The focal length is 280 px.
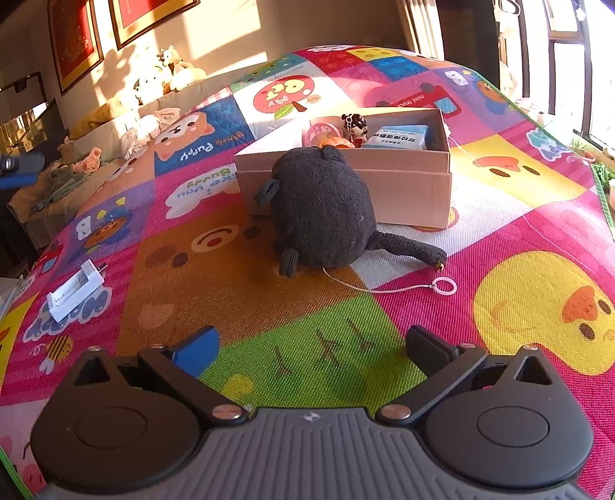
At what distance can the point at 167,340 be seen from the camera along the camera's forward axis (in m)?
0.178

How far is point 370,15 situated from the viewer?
3.169ft

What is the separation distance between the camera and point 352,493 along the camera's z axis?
0.109ft

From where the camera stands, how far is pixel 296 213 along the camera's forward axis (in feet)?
0.572

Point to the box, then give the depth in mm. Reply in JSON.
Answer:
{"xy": [407, 194], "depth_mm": 216}

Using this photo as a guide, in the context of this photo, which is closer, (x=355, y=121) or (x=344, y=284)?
(x=344, y=284)

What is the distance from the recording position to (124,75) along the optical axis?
134.7cm

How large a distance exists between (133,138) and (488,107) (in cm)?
136.1

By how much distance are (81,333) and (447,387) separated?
280mm

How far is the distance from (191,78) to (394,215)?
146.1 cm

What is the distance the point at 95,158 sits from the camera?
138.4cm

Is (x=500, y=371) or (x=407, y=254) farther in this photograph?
(x=407, y=254)

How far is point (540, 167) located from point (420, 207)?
0.297 meters

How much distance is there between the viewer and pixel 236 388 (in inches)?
5.65

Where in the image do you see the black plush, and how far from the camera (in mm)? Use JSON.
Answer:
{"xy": [323, 212], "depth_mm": 173}

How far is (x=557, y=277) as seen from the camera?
0.505 feet

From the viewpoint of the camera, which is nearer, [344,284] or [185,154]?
[344,284]

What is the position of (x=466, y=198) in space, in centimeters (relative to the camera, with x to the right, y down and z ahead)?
(15.6, -6.1, 25.3)

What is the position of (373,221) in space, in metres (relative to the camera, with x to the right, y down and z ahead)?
(0.042, -0.025, 0.191)
